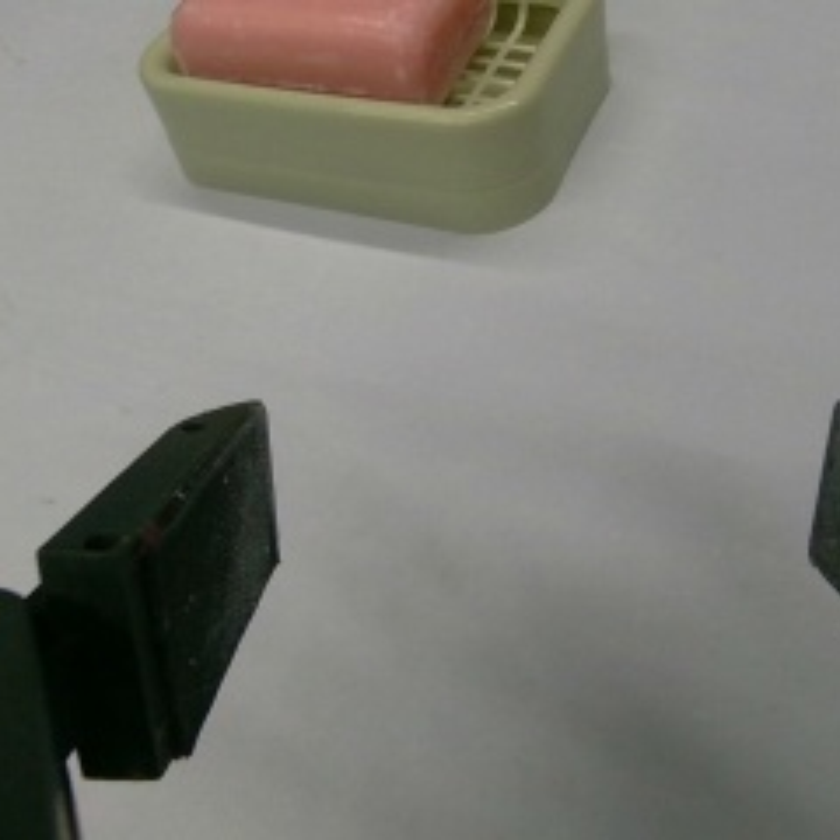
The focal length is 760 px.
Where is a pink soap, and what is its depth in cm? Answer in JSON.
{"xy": [323, 40], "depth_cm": 19.0}
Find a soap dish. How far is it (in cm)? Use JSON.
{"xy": [411, 148], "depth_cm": 18.8}
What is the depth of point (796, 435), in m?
0.156
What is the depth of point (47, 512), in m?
0.172
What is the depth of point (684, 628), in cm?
13.8
